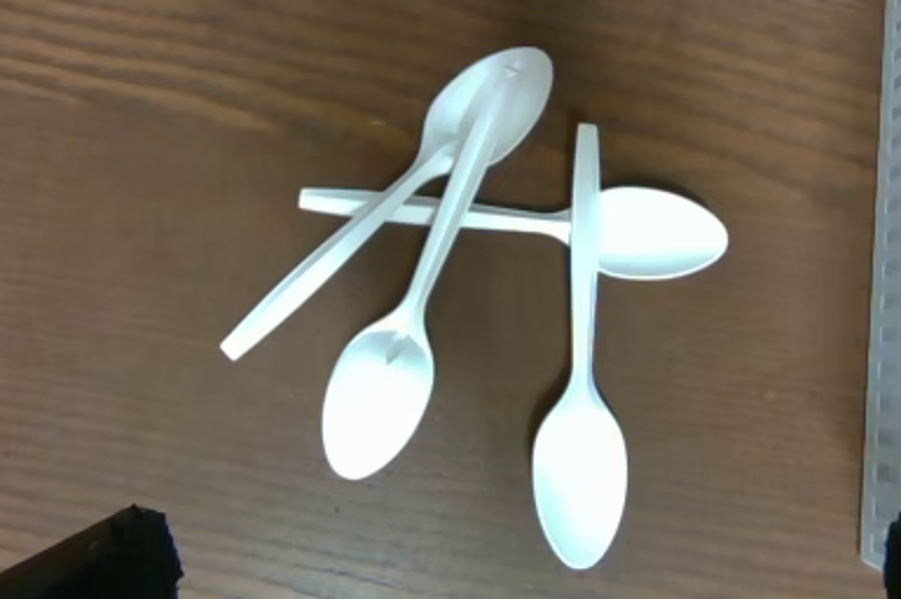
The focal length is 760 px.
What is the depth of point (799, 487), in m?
0.30
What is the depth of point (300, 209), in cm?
30.0
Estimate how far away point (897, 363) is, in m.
0.29
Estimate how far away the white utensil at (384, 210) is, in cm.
29.6
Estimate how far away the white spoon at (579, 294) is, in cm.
29.0
